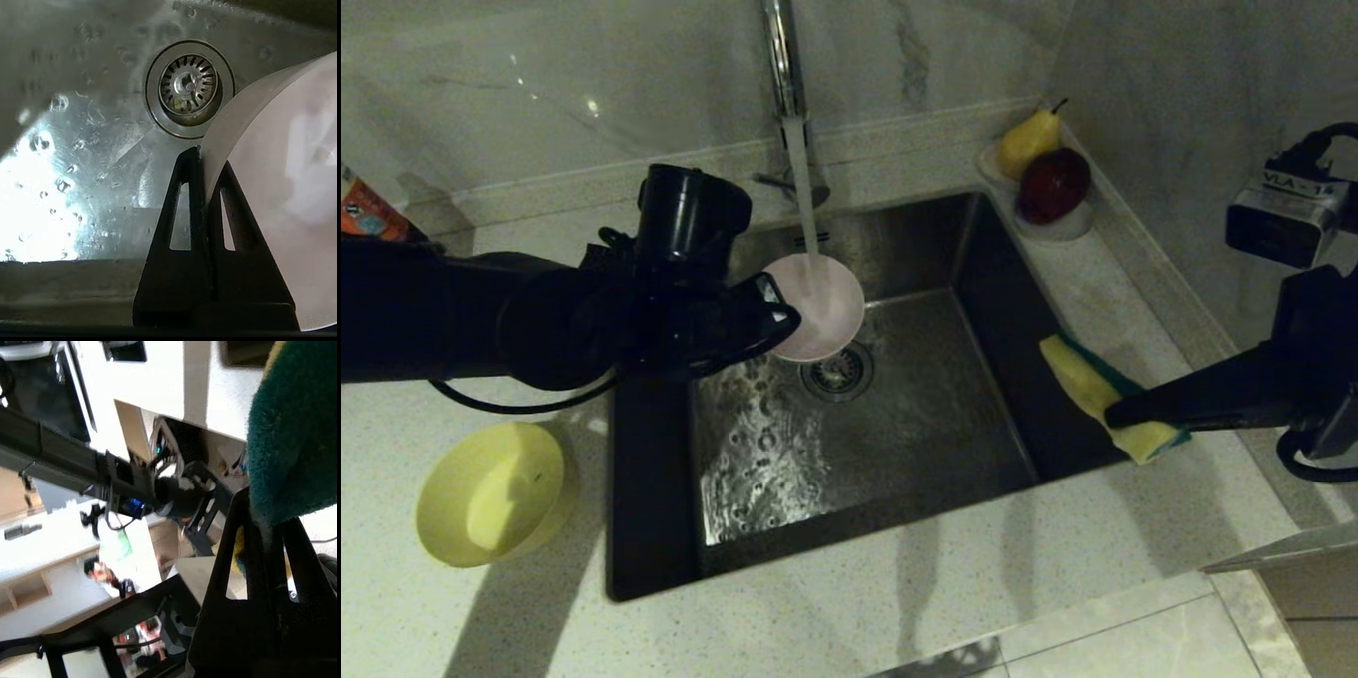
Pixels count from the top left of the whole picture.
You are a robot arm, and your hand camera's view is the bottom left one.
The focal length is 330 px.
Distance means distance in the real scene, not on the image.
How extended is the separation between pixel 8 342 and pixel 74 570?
4412 mm

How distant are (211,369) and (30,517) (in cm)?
322.1

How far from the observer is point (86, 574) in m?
5.311

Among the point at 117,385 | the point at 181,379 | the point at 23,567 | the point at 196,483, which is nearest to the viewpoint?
the point at 181,379

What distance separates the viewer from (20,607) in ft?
16.582

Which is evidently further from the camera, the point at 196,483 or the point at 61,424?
the point at 61,424

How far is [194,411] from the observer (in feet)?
1.964

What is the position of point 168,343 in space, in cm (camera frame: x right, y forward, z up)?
(0.2, 60.6, 29.6)

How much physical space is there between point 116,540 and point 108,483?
128.3 cm

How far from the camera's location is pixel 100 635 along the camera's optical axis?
13.69 inches

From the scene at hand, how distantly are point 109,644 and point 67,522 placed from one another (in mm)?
3233

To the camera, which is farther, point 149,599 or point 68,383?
point 68,383

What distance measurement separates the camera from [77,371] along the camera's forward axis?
1.339m

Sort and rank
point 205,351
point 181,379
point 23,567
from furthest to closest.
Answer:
point 23,567 → point 181,379 → point 205,351

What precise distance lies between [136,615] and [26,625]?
5.137 metres

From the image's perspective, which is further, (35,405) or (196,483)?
(35,405)

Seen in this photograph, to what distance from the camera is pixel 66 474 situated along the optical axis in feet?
1.690

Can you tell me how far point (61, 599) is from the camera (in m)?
5.117

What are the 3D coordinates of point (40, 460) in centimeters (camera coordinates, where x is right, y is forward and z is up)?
(-16.9, 48.5, 6.6)

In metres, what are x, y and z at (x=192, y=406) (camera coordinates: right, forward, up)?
(0.043, 0.600, 0.184)

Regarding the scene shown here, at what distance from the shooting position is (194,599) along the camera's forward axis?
344mm

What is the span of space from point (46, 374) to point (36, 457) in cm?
96.4

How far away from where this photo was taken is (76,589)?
17.057 ft
